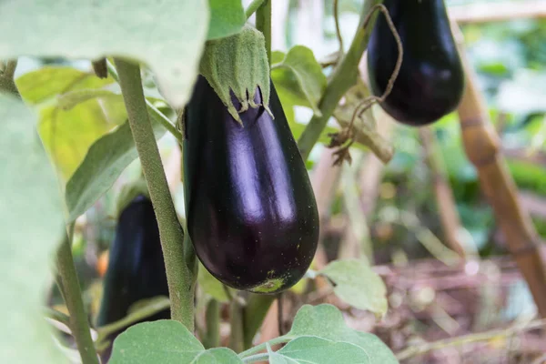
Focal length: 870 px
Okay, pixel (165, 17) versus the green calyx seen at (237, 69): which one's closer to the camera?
The closer one is pixel (165, 17).
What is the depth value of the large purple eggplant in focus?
Estimated at 59 centimetres.
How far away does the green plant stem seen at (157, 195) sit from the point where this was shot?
I'd say 59 centimetres.
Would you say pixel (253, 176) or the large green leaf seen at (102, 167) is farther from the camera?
I think the large green leaf seen at (102, 167).
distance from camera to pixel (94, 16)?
Roughly 43 centimetres.
